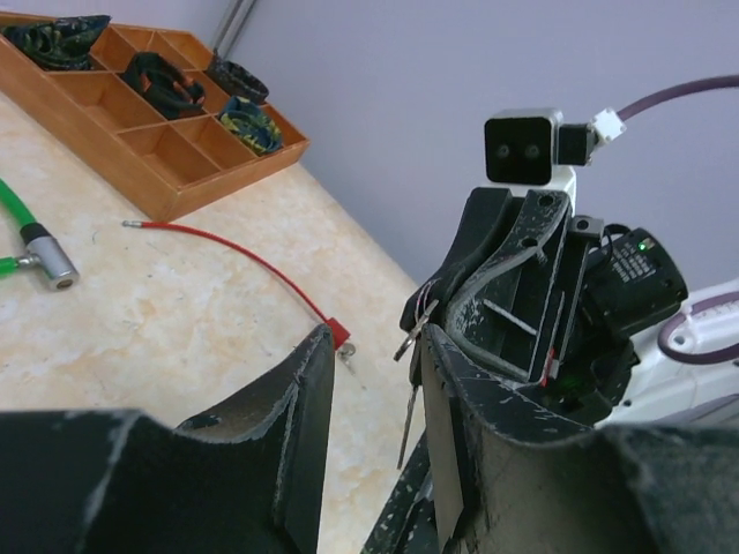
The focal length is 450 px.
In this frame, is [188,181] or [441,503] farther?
[188,181]

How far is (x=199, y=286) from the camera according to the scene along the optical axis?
44.8 centimetres

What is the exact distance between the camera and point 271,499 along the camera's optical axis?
0.204ft

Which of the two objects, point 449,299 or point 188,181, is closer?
point 449,299

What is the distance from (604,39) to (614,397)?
50.9 cm

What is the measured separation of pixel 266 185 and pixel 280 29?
0.316 meters

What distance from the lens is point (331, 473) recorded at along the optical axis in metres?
0.403

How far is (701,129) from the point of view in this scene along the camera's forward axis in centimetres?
60.7

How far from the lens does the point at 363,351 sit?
54.7 cm

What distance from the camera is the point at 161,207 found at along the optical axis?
1.492ft

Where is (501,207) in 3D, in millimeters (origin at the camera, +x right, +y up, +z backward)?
(68, 38, -244)

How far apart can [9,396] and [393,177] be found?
0.605 metres

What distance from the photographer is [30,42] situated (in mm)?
438

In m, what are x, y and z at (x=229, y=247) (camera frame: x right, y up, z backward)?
(-0.167, 0.034, -0.515)

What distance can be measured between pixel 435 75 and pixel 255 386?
0.703m

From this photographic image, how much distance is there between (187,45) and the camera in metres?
0.700

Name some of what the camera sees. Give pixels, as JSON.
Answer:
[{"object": "thin red wire", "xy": [236, 247]}]

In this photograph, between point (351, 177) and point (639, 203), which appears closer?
point (639, 203)
